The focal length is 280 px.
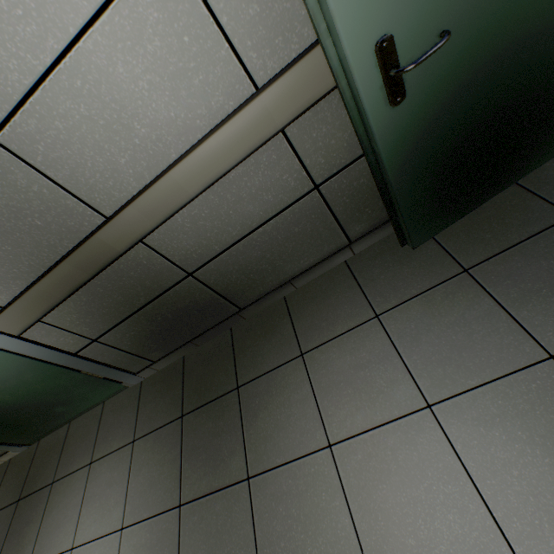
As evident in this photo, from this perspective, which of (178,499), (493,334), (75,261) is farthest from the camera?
(178,499)

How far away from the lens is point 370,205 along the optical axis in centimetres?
164

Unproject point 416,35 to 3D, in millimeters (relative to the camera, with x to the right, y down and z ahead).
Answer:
(459, -795, 910)

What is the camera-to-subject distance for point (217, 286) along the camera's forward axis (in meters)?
1.84

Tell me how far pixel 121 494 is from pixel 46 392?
1.05 metres

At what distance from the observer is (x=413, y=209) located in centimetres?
141

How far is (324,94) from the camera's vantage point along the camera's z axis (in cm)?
113

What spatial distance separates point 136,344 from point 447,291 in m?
2.10

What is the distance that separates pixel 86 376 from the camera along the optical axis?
2221mm

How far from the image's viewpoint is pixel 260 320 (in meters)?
2.03

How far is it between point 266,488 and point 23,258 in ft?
5.58

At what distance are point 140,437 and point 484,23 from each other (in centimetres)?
292

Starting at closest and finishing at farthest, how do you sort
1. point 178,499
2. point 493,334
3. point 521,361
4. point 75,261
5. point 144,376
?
point 521,361 → point 493,334 → point 75,261 → point 178,499 → point 144,376

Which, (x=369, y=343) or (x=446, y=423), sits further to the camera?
(x=369, y=343)

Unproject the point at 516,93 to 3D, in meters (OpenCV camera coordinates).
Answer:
(1.00, -0.76, 1.15)

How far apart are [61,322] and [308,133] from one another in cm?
186

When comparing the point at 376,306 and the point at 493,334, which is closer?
the point at 493,334

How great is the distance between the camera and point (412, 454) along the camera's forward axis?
116 centimetres

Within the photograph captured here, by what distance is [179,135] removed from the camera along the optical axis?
1171 millimetres

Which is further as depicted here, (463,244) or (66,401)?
(66,401)

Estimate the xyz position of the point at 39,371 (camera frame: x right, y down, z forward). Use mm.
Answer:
(-1759, 702, 2051)

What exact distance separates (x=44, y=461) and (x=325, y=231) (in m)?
3.29

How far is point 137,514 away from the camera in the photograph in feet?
5.71
